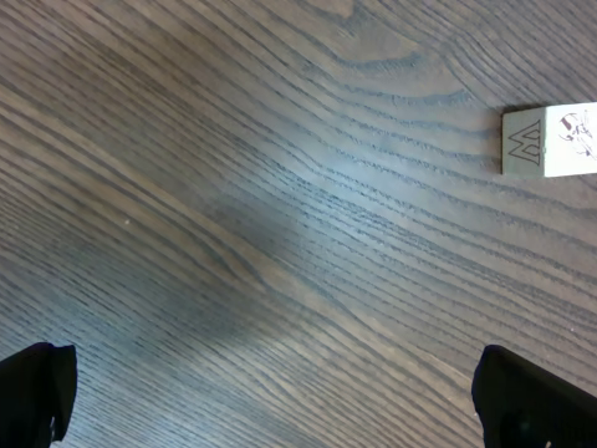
To point the jaws dead-on at the butterfly block at (554, 136), how much should they move horizontally and vertically in the end effector's frame?
(a) 130 millimeters right / 30 millimeters down
(b) 130 millimeters left / 30 millimeters down
(c) 130 millimeters right / 30 millimeters up
(d) 130 millimeters left / 30 millimeters up
(c) 130 millimeters right / 30 millimeters up
What's the depth of the butterfly block at (554, 136) in this frame?
(a) 124 millimeters
(b) 175 millimeters
(b) 175 millimeters
